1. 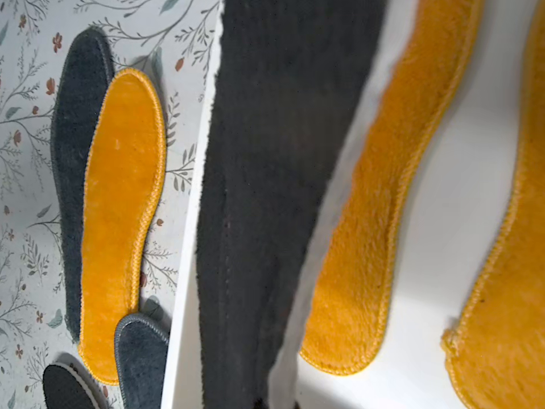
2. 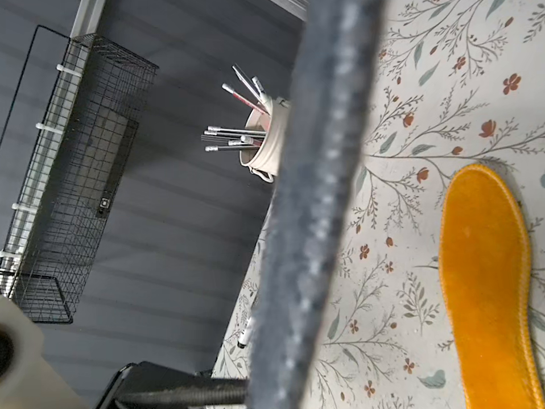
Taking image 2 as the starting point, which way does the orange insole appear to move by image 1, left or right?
left

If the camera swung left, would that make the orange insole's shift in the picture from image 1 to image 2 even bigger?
yes

